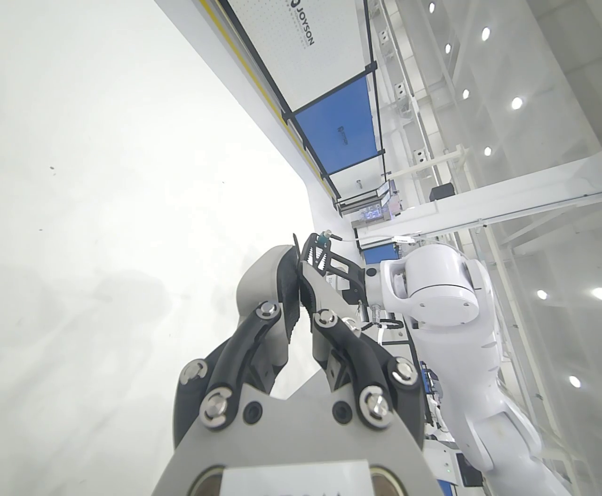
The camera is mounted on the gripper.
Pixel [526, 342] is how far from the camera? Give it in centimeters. ~481.4 cm
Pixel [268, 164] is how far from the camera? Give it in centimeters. ~55.1 cm
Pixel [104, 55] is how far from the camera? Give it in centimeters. ~23.4 cm
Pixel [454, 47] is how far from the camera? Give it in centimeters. ~493.2 cm
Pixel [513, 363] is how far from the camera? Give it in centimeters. ~491.0 cm
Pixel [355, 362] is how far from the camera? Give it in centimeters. ~8.4 cm
